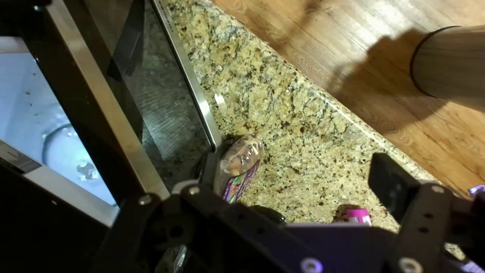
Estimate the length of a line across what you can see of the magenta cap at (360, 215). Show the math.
Physical span ≈ 4.0 cm
Endpoints: (347, 213), (370, 217)
Span in the image = √((370 - 347)² + (217 - 213)²) = 23 px
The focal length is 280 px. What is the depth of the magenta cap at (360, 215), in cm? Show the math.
Distance from the camera = focal length × physical span / span in the image = 280 × 4.0 / 23 = 48.7 cm
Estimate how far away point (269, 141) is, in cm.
51.9
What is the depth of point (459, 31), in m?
1.050
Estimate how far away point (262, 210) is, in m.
0.551
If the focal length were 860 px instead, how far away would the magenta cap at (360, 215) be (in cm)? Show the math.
Distance from the camera = focal length × physical span / span in the image = 860 × 4.0 / 23 = 149.6 cm
